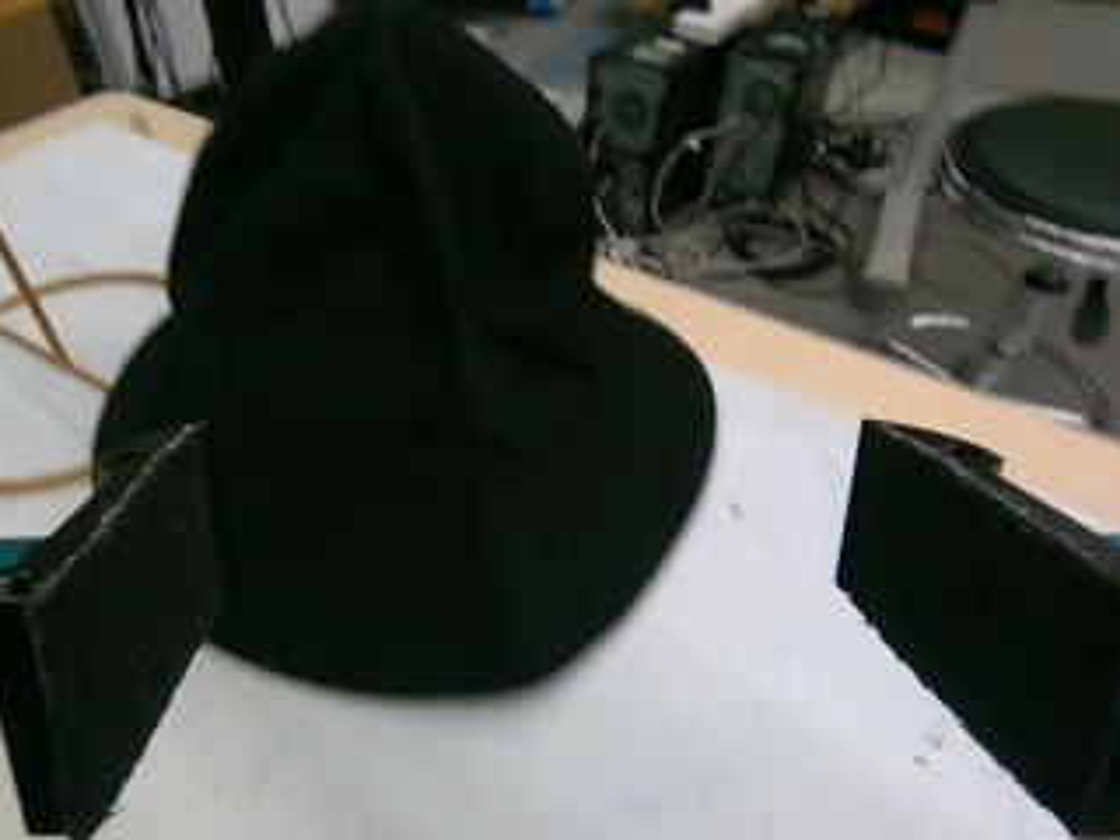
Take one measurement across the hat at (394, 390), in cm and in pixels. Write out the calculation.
True size: about 20.8 cm
Opposite edges: (228, 109), (558, 666)
Size in the image = sqrt((558 - 228)^2 + (666 - 109)^2) = 647 px
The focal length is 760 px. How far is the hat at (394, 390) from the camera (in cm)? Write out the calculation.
Distance = focal length * true size / size in the image = 760 * 20.8 / 647 = 24.4 cm
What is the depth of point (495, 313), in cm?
25.5
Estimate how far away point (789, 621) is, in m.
0.27
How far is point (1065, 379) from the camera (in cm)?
112.3
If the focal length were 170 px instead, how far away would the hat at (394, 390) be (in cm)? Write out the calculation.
Distance = focal length * true size / size in the image = 170 * 20.8 / 647 = 5.5 cm
